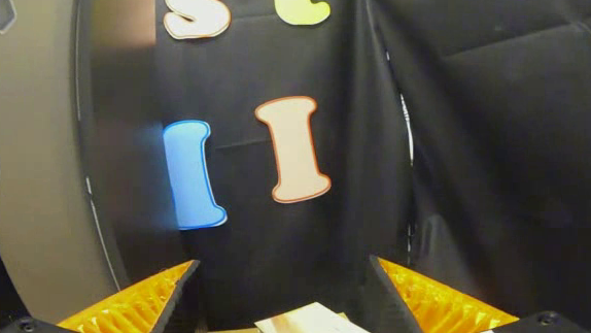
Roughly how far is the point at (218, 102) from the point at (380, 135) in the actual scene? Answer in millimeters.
456 mm
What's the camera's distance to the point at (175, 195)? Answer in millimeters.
736 mm
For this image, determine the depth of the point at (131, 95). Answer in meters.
0.407 m
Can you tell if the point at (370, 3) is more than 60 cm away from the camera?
Yep
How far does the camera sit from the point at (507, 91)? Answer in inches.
19.9 in
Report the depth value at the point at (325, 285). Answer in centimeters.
92.1 cm
